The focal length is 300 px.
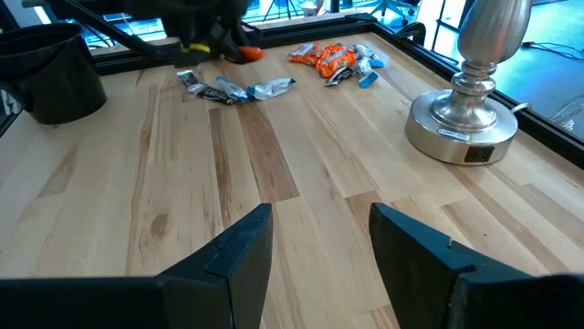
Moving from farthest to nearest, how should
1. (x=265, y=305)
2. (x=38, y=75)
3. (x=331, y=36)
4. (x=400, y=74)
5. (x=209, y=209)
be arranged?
(x=331, y=36)
(x=400, y=74)
(x=38, y=75)
(x=209, y=209)
(x=265, y=305)

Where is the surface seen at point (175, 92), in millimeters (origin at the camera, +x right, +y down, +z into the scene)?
(-221, -130, 533)

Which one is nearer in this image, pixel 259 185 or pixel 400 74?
pixel 259 185

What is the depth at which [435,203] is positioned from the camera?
31.5 cm

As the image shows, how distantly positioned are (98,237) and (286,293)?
208mm

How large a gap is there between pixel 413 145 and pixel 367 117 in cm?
8.6

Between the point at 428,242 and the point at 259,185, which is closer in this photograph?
the point at 428,242

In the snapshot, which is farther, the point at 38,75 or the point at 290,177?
the point at 38,75

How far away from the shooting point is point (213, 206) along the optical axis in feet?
1.072

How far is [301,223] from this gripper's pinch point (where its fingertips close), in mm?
200

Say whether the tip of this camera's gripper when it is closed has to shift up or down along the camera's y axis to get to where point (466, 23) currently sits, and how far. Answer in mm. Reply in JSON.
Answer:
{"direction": "up", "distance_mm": 169}

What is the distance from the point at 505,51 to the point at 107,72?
685 millimetres

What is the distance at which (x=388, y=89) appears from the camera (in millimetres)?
504

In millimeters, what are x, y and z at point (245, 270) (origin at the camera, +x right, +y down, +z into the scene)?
(-12, 25, 69)

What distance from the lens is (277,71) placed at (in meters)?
0.578

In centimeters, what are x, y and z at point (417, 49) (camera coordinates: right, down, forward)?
(24.0, -22.9, 58.9)

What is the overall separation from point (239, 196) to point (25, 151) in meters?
0.343

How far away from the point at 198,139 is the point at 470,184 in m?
0.354

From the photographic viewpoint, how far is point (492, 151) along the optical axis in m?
0.340

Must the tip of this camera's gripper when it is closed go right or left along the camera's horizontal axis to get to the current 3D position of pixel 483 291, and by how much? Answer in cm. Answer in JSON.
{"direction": "right", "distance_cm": 2.1}

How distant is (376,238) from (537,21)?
13.456 ft

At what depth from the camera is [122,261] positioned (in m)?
0.280

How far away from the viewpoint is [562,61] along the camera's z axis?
7.719ft

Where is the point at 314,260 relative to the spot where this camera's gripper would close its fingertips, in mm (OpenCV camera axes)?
(5, 70, 163)

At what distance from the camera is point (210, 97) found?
506 mm

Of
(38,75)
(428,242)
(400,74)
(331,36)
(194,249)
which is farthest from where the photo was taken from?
(331,36)

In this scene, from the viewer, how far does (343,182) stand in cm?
34.6
